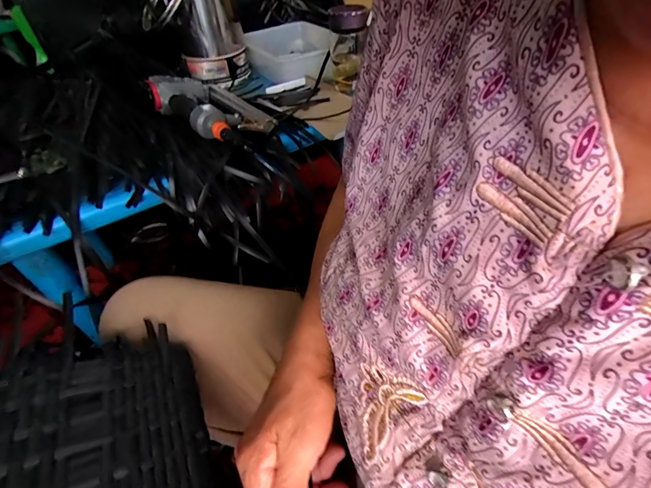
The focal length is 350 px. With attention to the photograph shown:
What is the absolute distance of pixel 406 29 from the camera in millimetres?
195

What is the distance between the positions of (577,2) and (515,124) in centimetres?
4.1

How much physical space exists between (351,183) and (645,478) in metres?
0.207

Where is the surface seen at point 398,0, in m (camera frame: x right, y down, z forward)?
(0.043, -0.142, 0.203)

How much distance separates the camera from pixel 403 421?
208 mm

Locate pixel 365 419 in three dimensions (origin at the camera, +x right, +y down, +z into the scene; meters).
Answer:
(0.025, 0.111, 0.219)

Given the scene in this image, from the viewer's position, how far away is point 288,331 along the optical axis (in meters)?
0.454

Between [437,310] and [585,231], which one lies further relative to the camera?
[437,310]

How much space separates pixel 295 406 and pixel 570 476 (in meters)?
0.158

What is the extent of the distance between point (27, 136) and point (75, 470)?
589 mm

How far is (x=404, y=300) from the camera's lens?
0.188 metres

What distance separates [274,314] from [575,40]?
40.6 centimetres

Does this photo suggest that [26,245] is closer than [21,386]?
No

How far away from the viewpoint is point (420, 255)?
0.587ft

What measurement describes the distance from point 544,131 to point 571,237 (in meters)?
0.039

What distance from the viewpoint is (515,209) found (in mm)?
139

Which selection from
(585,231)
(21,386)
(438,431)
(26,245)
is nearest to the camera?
(585,231)

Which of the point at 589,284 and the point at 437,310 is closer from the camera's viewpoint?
the point at 589,284

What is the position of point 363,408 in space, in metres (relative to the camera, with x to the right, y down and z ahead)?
(0.024, 0.105, 0.222)

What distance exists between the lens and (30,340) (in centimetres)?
92.0

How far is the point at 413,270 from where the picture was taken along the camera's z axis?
0.190 m

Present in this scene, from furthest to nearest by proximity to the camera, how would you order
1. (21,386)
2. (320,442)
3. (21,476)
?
(21,386)
(21,476)
(320,442)

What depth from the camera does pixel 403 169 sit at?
21.2 centimetres
